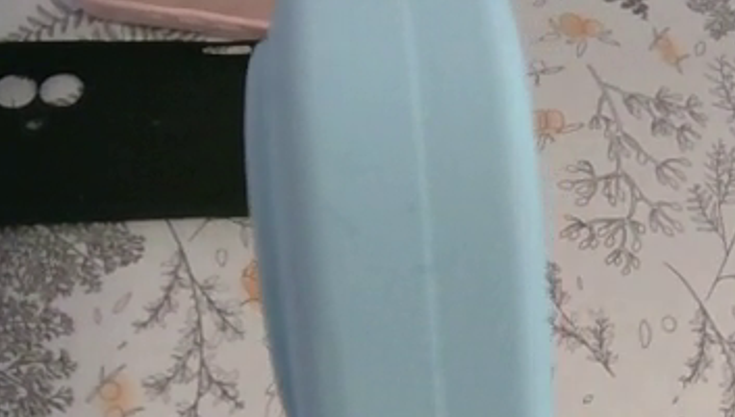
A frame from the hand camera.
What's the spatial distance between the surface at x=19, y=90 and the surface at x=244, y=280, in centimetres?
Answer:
12.0 centimetres
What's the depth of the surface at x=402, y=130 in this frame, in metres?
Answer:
0.050 metres
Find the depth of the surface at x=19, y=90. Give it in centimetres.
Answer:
36.7 centimetres
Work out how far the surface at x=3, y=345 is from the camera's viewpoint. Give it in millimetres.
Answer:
319 millimetres
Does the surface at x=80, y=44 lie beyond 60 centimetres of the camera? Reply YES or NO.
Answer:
NO
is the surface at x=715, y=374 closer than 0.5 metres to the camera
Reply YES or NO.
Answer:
YES
